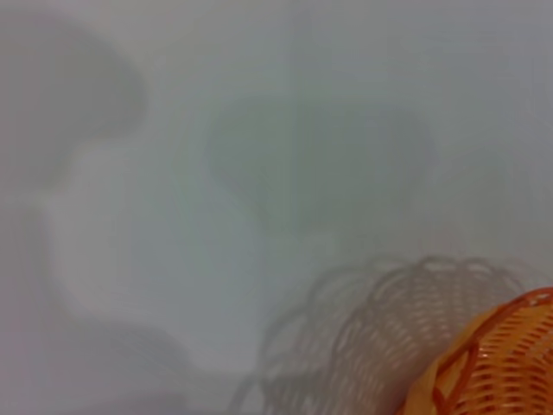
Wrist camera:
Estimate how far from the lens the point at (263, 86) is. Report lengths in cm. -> 19.1 cm
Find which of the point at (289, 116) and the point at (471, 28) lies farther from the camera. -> the point at (471, 28)
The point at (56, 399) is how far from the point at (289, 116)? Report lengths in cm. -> 12.0 cm
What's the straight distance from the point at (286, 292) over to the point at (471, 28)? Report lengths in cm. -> 17.9 cm
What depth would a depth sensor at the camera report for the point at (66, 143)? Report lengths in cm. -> 15.1 cm
